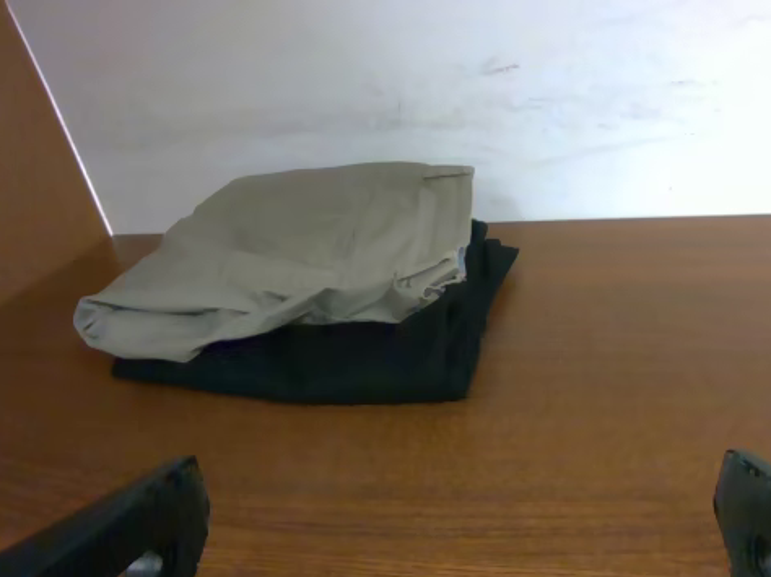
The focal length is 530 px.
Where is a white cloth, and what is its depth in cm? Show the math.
Location: (321, 244)
Edges: (104, 290), (469, 221)
Span in the image = sqrt((469 - 104)**2 + (290 - 221)**2) = 371 px
True span ~ 29.0 cm
Depth = focal length * true span / span in the image = 530 * 29.0 / 371 = 41.4 cm
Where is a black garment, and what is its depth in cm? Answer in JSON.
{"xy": [345, 363], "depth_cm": 36.3}
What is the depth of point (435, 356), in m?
0.353
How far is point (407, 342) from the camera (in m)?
0.366
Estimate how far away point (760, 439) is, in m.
0.314
